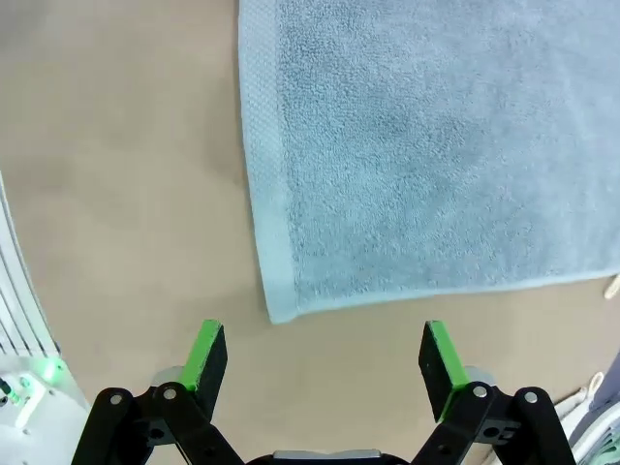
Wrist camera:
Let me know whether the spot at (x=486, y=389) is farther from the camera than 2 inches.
Yes.
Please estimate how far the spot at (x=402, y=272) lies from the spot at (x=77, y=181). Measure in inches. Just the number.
7.6
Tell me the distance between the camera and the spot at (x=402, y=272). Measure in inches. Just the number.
8.0
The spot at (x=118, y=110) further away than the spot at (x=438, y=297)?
No.
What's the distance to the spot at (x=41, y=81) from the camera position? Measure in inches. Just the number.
5.1
